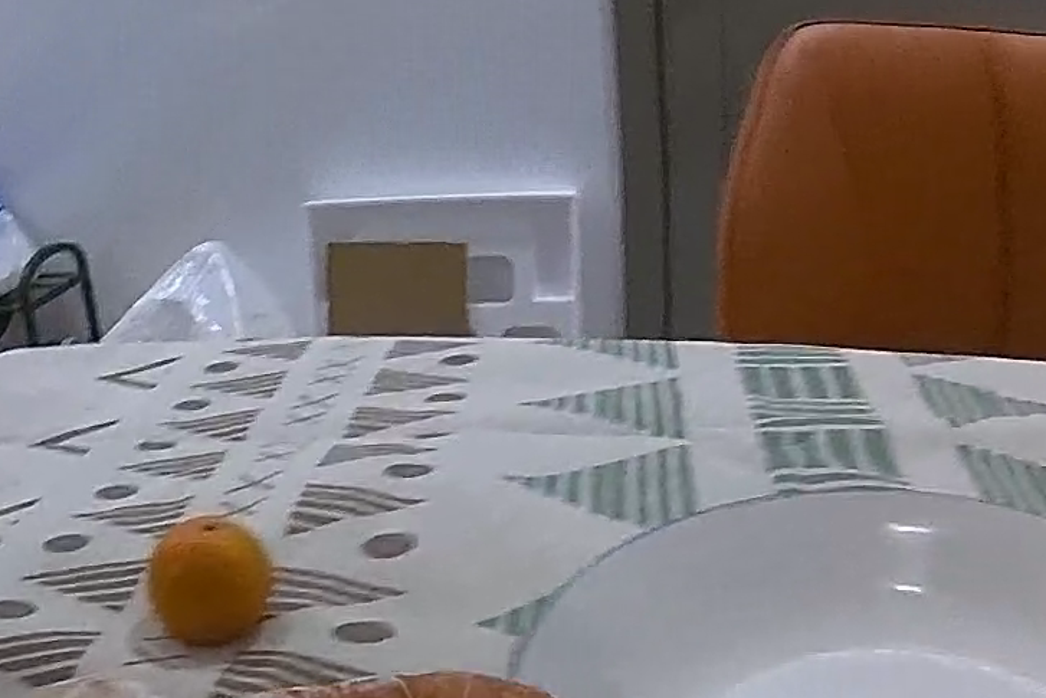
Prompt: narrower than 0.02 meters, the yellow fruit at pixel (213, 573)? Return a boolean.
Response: False

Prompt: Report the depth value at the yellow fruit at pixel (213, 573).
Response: In camera coordinates, the yellow fruit at pixel (213, 573) has a depth of 0.334 meters.

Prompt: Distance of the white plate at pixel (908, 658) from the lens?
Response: The estimated depth of the white plate at pixel (908, 658) from the camera is 0.281 meters.

